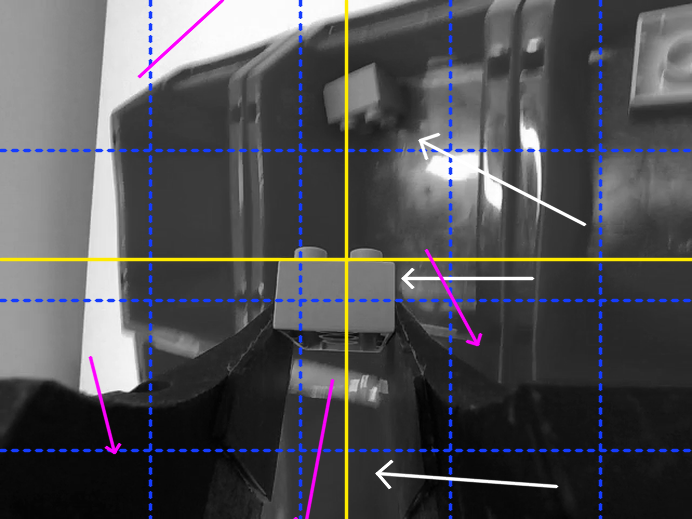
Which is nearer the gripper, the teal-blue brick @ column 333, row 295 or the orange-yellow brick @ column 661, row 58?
teal-blue brick
